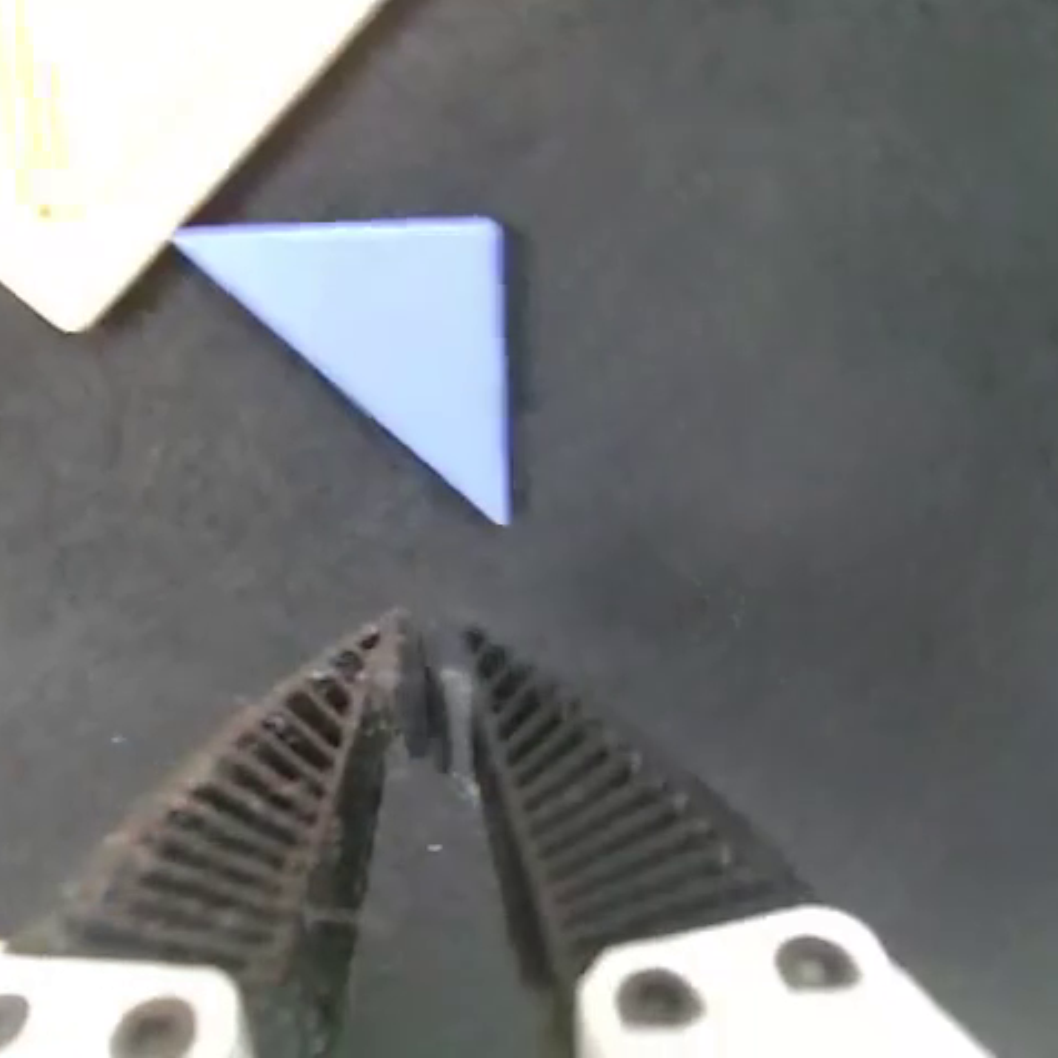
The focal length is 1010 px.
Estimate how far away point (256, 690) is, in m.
0.176
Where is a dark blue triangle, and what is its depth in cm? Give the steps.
Position in the image: (392, 303)
Endpoints: (336, 384), (481, 218)
Span in the image = √((481 - 336)² + (384 - 218)²) = 220 px
Actual span ≈ 3.4 cm
Depth = focal length · actual span / span in the image = 1010 · 3.4 / 220 = 15.6 cm
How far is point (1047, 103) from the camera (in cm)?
16.7
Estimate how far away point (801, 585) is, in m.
0.187
